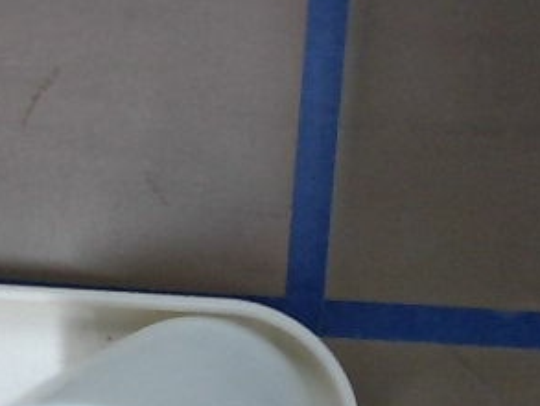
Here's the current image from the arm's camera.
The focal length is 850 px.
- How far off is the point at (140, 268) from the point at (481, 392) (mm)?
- 95 millimeters
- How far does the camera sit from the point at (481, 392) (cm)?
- 22.2 centimeters
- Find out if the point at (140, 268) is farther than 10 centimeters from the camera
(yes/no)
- yes
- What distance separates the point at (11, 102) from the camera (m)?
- 0.213 meters
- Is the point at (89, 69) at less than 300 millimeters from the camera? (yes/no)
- yes
